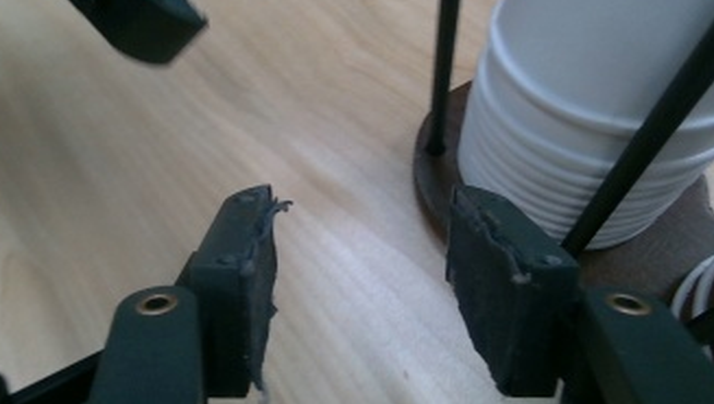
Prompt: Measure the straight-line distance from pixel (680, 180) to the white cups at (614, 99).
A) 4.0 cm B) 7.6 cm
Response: A

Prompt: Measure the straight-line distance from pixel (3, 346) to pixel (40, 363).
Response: 1.8 cm

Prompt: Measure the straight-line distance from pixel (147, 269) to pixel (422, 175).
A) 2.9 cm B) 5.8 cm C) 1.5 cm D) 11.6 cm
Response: D

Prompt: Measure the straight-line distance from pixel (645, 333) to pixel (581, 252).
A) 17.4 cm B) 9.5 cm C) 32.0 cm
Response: B

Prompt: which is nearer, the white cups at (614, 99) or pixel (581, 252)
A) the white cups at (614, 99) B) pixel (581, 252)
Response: A

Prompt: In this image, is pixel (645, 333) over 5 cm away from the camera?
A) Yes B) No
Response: A

